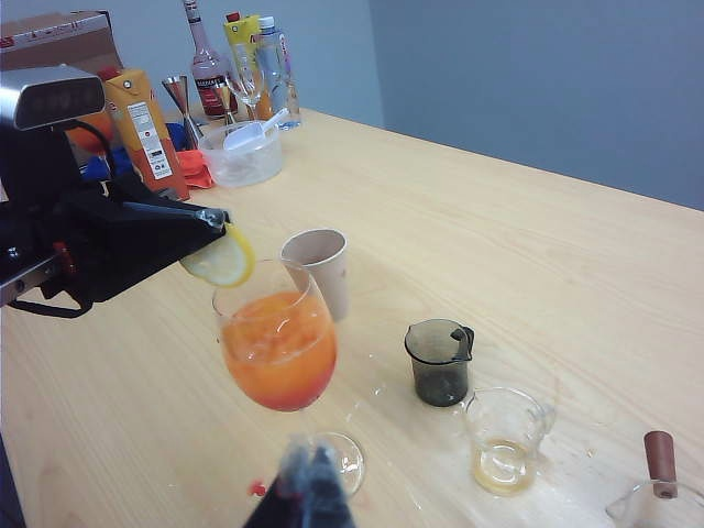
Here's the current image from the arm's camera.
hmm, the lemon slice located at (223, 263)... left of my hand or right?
Left.
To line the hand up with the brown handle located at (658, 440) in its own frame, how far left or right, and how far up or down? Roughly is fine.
Right: 22 cm, down: 21 cm.
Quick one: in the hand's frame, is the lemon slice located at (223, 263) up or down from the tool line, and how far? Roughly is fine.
Down: 8 cm.
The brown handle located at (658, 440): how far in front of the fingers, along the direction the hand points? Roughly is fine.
Approximately 18 cm.
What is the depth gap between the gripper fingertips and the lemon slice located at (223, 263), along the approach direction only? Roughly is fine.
Approximately 20 cm.
